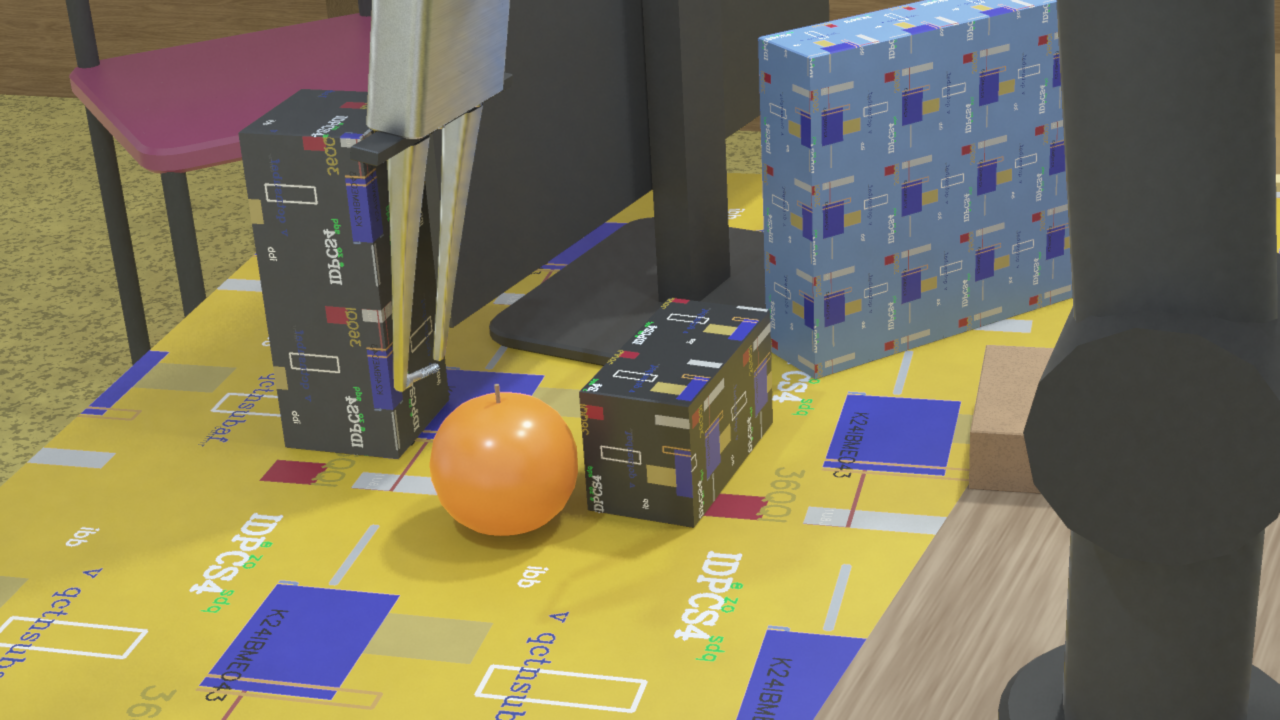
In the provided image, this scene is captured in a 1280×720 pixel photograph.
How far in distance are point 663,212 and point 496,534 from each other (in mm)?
306

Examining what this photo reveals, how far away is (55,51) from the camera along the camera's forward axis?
3891 millimetres

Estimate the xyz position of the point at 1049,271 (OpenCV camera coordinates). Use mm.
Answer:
(262, -57, 1244)

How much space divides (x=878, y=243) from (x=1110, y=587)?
447 millimetres

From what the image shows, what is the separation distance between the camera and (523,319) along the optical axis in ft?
4.121

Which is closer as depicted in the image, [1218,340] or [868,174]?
[1218,340]

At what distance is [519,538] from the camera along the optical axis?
1.025m

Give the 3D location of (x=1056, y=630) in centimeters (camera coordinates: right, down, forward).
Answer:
(19.7, 12.8, 92.0)

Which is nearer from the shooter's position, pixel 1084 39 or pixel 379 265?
pixel 1084 39

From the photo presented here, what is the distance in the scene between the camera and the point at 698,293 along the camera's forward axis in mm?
1263

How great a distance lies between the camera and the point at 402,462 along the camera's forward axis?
110.9 cm

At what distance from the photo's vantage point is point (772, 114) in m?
1.140

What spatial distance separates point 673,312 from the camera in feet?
3.606

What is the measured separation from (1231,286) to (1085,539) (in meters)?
0.123

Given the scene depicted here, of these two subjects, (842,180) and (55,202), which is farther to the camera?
(55,202)

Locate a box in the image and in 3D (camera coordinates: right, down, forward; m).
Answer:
(336,281), at (-0.167, -0.043, 1.072)

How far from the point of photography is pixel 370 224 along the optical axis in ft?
3.444

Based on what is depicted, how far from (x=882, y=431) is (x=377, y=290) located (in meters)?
0.297
